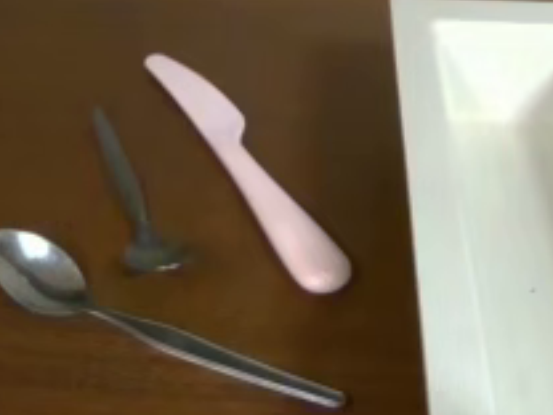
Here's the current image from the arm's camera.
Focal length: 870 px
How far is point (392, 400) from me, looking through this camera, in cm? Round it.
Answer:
29cm
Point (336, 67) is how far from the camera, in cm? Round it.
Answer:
44cm
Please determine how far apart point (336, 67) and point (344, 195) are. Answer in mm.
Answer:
95mm
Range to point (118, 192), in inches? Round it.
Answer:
14in
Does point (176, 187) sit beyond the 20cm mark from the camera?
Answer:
Yes
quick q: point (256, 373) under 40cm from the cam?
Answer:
Yes
